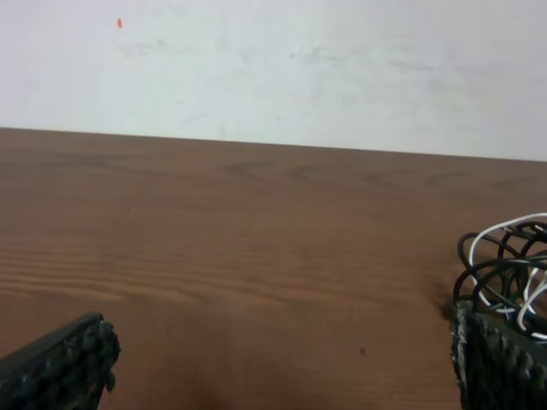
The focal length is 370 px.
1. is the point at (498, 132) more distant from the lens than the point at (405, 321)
yes
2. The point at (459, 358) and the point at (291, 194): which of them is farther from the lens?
point at (291, 194)
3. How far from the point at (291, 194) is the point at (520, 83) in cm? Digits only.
41.8
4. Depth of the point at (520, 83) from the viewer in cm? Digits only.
56.5
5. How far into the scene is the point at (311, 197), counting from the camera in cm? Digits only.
47.8
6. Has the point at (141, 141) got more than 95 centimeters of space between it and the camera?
no
